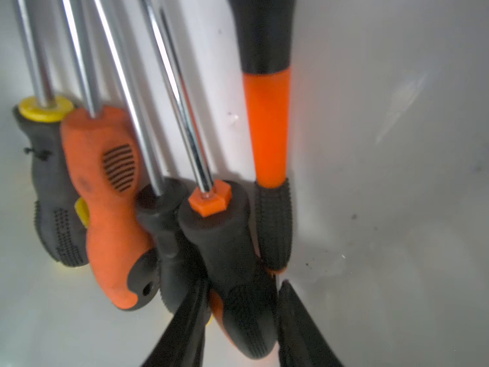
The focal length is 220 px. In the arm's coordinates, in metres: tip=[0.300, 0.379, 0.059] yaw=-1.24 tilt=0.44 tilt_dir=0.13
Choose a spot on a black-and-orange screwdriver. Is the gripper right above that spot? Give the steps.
Black-and-orange screwdriver: at (232, 246)
Going straight down, the gripper lands at: (242, 294)
Error right in the image: about -0.005 m
Error up in the image: about 0.025 m
Image right, in the arm's axes = (cos(yaw), sin(yaw)) = (cos(-1.24), sin(-1.24)) = (0.325, -0.946)
Image up, in the arm's axes = (-sin(yaw), cos(yaw)) = (0.946, 0.325)
Move = error right * image right + error up * image up = -0.005 * (0.325, -0.946) + 0.025 * (0.946, 0.325) = (0.022, 0.013) m
Target = tip + move = (0.300, 0.379) + (0.022, 0.013) = (0.322, 0.392) m
Distance to move = sqrt(0.022^2 + 0.013^2) = 0.026 m
Lined up (within 0.02 m)? 0.026 >= 0.02, so no
